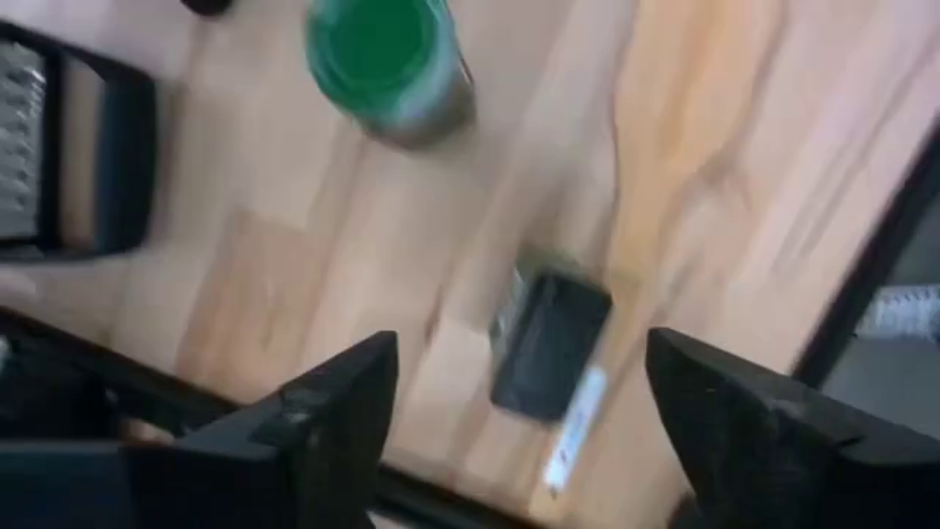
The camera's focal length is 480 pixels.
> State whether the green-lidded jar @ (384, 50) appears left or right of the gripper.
Pretty sure it's left.
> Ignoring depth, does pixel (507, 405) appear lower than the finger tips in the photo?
Yes.
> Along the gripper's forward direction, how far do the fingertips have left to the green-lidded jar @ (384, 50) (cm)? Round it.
About 5 cm.
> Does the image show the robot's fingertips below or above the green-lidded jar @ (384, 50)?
The robot's fingertips appear below the green-lidded jar @ (384, 50) in the image.
